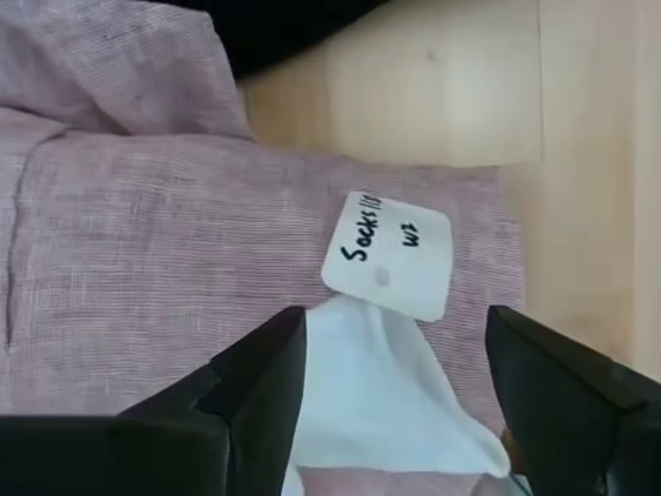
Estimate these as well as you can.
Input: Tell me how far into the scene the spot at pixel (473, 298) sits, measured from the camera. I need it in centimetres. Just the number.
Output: 14.5
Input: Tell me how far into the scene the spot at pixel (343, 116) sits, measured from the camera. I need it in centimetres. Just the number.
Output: 20.4
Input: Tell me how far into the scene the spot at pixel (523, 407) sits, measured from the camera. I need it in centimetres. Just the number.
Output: 8.3
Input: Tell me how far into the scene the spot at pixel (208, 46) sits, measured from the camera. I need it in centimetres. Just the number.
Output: 16.5
